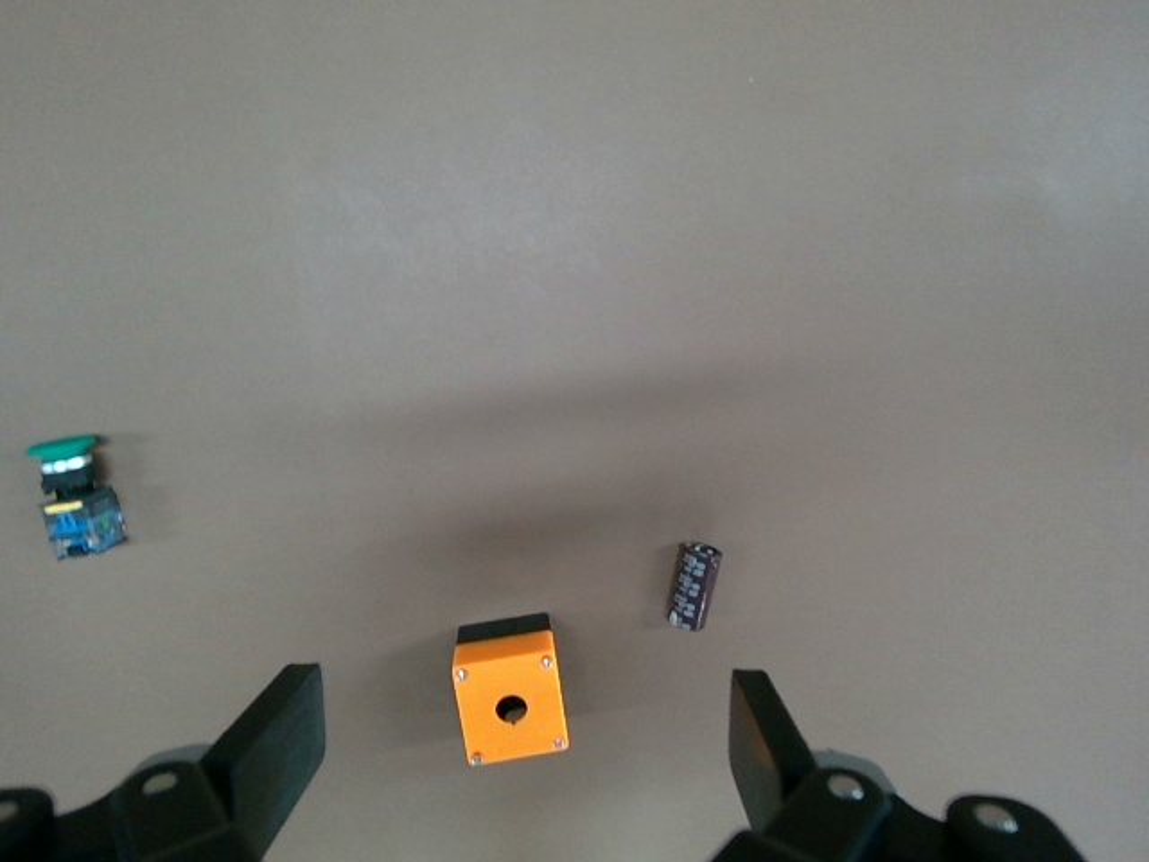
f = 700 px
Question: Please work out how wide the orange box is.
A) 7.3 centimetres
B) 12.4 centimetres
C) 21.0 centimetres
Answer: A)

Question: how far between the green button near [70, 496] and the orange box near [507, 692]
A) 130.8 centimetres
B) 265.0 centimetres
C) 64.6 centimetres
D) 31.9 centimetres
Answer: D)

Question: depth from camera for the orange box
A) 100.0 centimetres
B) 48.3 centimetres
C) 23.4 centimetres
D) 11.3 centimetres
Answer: B)

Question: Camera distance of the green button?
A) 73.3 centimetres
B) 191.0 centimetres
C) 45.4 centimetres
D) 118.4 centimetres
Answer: C)

